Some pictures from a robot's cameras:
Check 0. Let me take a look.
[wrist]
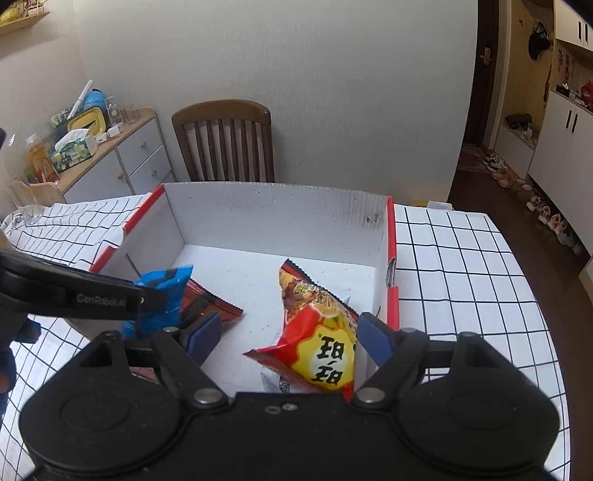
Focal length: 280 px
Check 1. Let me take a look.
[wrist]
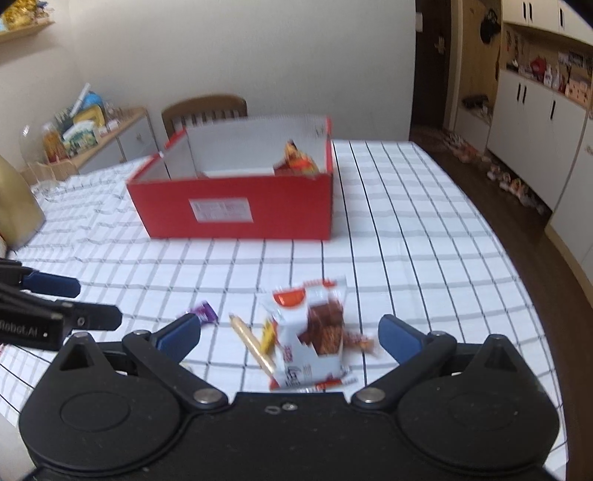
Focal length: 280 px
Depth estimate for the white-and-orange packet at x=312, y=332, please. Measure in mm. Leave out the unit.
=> 210
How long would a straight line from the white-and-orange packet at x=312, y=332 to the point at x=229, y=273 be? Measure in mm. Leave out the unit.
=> 159
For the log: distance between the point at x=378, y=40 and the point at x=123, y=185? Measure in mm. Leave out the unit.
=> 1115
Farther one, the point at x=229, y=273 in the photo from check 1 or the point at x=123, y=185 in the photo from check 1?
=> point at x=123, y=185 in the photo from check 1
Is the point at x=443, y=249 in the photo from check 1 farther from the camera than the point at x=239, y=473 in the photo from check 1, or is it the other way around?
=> point at x=443, y=249 in the photo from check 1
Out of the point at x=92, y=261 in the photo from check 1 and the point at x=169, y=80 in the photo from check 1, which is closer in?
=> point at x=92, y=261 in the photo from check 1
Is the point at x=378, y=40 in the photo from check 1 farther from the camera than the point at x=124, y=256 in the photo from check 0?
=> Yep.
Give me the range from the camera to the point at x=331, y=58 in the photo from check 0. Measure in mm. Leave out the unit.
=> 766
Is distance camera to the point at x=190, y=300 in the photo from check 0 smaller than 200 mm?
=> Nope.
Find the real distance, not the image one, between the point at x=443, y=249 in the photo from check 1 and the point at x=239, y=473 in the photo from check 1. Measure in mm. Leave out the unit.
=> 367
